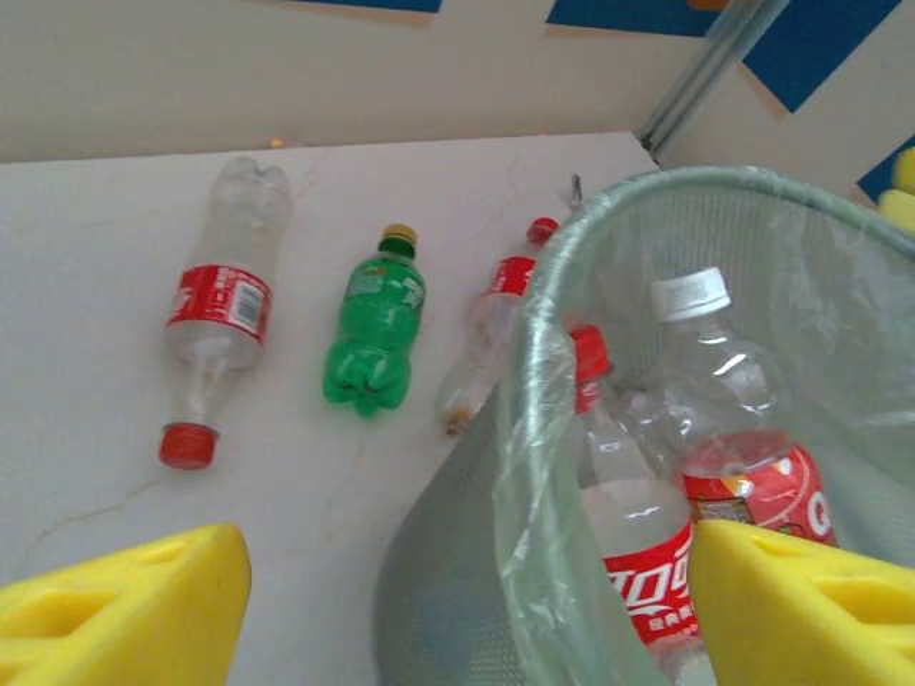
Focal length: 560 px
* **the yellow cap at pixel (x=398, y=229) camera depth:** 46.6 centimetres.
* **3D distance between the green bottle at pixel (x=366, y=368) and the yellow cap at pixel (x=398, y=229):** 14.4 centimetres.
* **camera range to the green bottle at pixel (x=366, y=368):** 37.5 centimetres.
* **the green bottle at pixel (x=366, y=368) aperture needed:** 5.7 centimetres.
